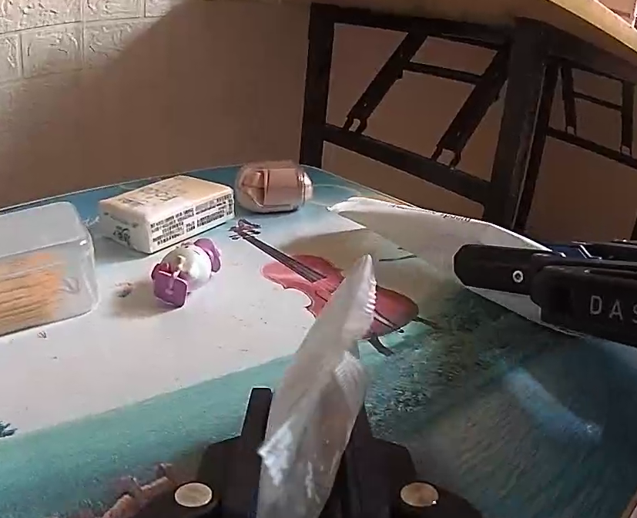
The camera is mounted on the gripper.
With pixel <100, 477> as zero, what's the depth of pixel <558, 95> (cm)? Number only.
111.2

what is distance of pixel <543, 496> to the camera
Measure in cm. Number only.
10.9

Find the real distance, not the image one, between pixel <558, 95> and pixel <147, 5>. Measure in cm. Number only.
113.8

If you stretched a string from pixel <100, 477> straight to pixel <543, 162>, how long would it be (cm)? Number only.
162.9

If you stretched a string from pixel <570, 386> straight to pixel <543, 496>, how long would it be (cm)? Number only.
5.7

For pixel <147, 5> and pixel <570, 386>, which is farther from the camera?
pixel <147, 5>

